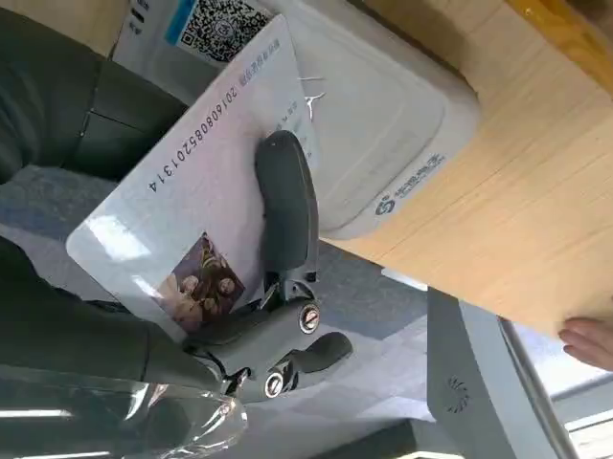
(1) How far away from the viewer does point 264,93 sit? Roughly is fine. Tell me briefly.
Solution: Point 264,93 appears at a camera distance of 5 in.
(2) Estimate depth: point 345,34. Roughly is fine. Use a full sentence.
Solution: In this image, the depth of point 345,34 is roughly 5 in.
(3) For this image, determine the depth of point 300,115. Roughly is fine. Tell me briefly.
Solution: The camera's distance to point 300,115 comes out to 5 in.
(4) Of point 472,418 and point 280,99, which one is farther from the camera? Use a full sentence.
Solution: Between point 472,418 and point 280,99, the one that lies farther from the camera is point 472,418.
